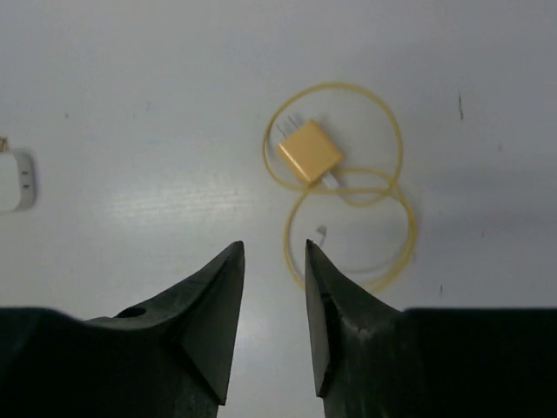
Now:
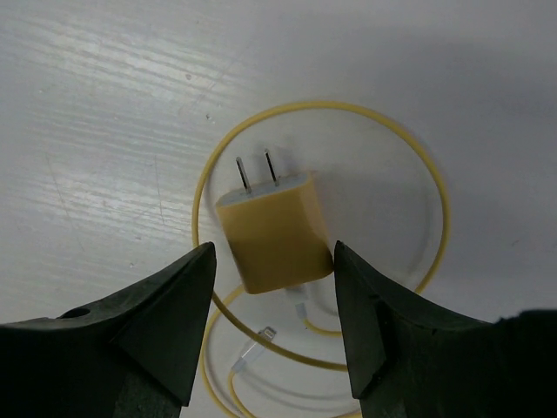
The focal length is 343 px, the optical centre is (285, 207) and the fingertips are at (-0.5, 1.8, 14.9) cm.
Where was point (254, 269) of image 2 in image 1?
[304, 167]
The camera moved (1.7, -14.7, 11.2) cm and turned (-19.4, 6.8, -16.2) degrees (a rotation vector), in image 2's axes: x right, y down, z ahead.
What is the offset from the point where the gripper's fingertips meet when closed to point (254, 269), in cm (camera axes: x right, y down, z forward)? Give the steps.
Same point in image 1: (304, 167)
Lens distortion: small
Corrected for the turn = (304, 167) rotated by (19.4, -6.8, 16.2) degrees = (292, 43)
Parallax in y = 43 − 269 = -226 px
Pixels from centre = 43 − 207 = -164 px
Depth = (focal length × move down − pixels from centre × move ahead) ÷ parallax = (343 × (-14.7) − (-164) × 11.2) ÷ (-226) = (-5042.1 − (-1836.8)) ÷ (-226) = -3205.3 ÷ (-226) = 14.2 cm
Right of the camera = (x − centre x) × depth ÷ focal length = (254 − 285) × 14.2 ÷ 343 = -1.3 cm
Down from the camera = (y − centre y) × depth ÷ focal length = (269 − 207) × 14.2 ÷ 343 = 2.6 cm
From the fingertips = (right, down, depth) − fingertips = (-1.3, 2.6, 14.2) − (-0.5, 1.8, 14.9) = (-0.8, 0.8, -0.7) cm
Between the fingers? yes
